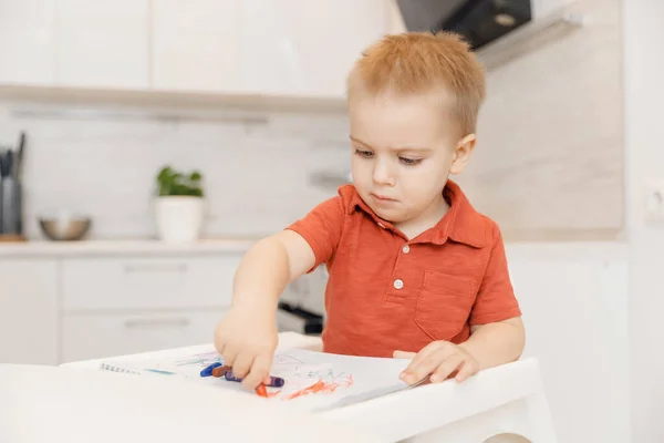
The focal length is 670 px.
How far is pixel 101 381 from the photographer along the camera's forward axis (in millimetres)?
377

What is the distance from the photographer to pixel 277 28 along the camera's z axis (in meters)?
2.52

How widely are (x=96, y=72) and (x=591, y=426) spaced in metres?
1.94

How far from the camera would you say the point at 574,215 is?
1565 millimetres

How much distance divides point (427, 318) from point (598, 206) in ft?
2.46

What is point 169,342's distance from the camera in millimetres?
2236

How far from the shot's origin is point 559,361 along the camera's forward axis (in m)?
1.36

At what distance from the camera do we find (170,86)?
8.00 feet

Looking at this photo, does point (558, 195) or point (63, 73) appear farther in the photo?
point (63, 73)

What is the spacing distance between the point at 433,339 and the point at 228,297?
1.48 m

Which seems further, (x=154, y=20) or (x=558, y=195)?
(x=154, y=20)

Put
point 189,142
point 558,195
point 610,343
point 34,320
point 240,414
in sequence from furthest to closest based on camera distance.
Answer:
point 189,142, point 34,320, point 558,195, point 610,343, point 240,414

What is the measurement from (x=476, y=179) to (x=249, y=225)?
108 centimetres

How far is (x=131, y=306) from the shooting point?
221 cm

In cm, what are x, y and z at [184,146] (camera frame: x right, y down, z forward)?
(-61, -31, 276)

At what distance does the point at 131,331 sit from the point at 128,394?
6.43 feet

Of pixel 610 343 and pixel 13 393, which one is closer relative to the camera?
pixel 13 393

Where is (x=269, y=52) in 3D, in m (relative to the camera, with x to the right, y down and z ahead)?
(-0.23, -0.63, 2.51)

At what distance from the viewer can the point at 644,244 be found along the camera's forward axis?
135cm

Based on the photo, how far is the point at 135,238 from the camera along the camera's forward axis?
8.89 feet

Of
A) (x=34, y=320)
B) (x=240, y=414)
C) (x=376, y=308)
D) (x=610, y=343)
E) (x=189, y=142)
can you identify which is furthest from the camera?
(x=189, y=142)

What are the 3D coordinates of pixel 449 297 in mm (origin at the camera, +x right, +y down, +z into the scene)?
(158, 102, 897)

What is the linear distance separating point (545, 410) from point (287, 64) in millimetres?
2035
